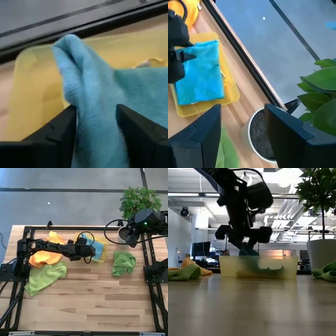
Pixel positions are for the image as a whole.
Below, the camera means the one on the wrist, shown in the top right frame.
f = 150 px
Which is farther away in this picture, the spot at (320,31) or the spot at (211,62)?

The spot at (320,31).

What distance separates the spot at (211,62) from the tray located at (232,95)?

Around 134 mm.

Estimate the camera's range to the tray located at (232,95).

Around 518 mm.

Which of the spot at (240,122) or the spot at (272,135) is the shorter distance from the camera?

The spot at (272,135).

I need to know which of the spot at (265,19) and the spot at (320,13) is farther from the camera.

The spot at (320,13).

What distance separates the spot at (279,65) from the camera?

Around 1724 mm.

